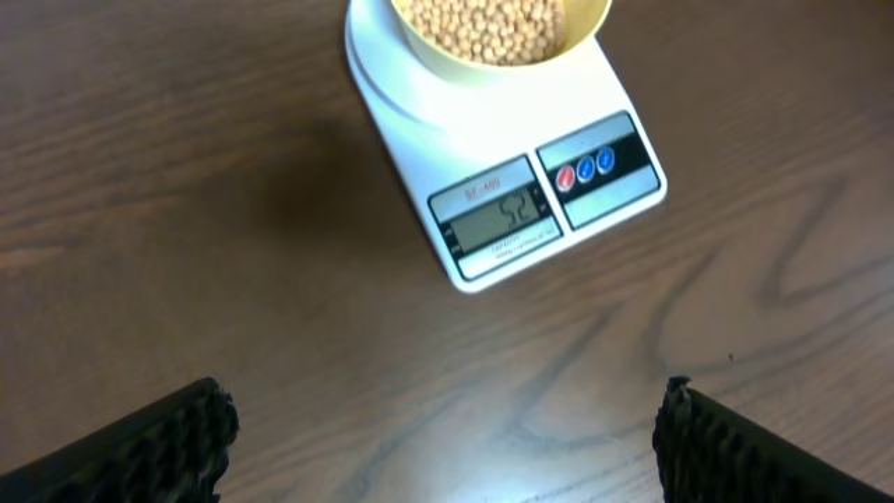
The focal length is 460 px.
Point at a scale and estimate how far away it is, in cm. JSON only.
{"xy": [525, 161], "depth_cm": 27.4}
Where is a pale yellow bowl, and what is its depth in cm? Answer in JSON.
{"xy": [588, 25], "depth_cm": 23.2}
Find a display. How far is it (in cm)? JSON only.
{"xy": [504, 215], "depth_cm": 27.1}
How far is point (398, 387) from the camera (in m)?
0.268
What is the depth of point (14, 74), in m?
0.279
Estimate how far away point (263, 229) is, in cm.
27.6
